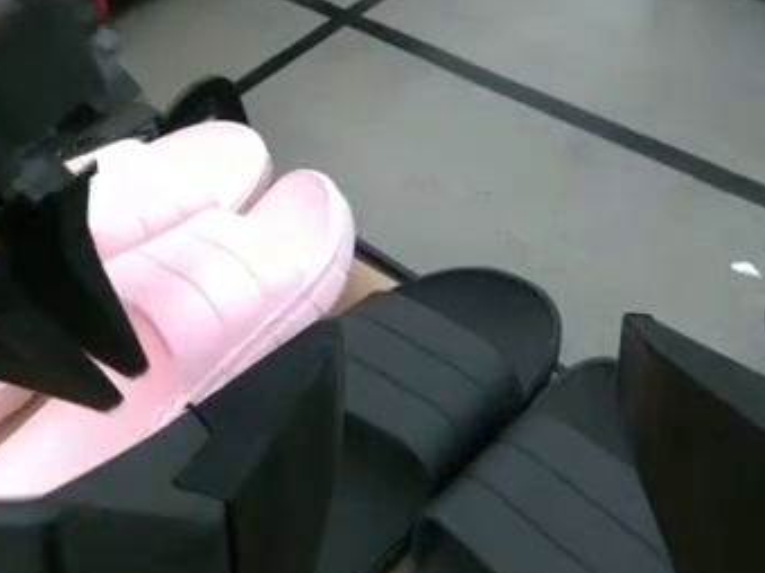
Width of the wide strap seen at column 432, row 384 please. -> ~83 mm.
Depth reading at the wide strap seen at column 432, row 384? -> ~299 mm.
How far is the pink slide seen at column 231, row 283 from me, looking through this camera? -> ~337 mm.
